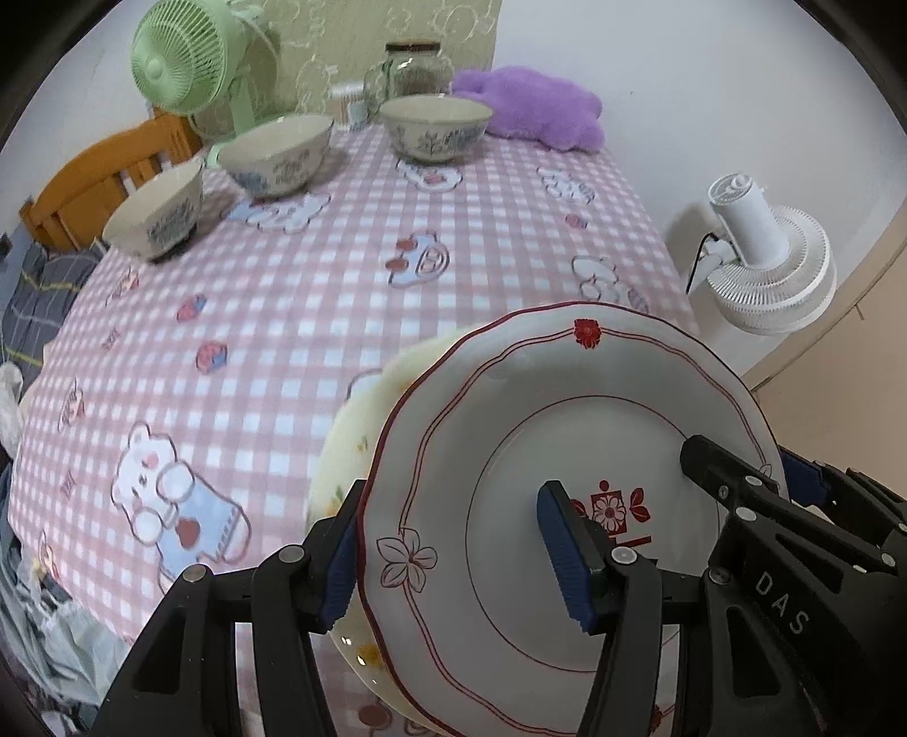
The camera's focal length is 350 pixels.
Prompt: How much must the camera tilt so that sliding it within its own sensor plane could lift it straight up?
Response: About 59 degrees

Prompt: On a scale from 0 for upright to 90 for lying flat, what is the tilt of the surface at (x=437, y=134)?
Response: About 15 degrees

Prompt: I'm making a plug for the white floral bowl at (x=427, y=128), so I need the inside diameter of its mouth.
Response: About 4.5 inches

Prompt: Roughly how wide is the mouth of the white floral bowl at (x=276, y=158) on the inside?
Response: About 4.5 inches

